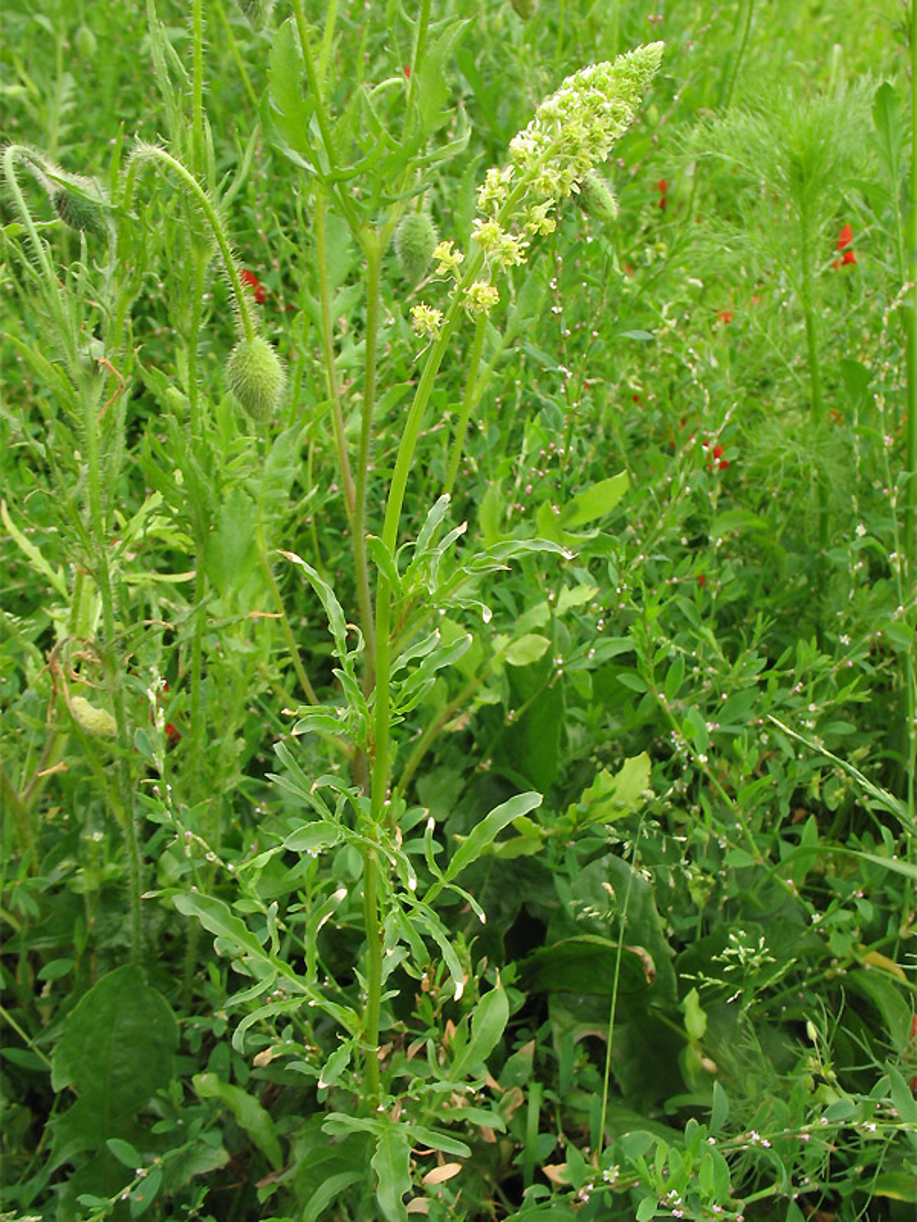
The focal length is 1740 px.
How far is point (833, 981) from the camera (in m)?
0.67
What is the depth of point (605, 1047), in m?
0.67
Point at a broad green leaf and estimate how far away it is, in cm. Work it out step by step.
Pixel: (112, 1059)
Edges: (58, 1166), (142, 975)
Size in the image = √((142 - 58)² + (1166 - 975)²) = 209 px
Physical size ≈ 7.6 cm
Depth = focal length · physical size / size in the image = 1740 · 7.6 / 209 = 63.3 cm
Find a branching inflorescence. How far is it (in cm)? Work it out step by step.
Pixel: (543, 174)
Edges: (421, 333), (650, 43)
Size in the image = √((650 - 421)² + (333 - 43)²) = 370 px
Physical size ≈ 10.9 cm
Depth = focal length · physical size / size in the image = 1740 · 10.9 / 370 = 51.3 cm
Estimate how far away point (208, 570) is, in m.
0.64
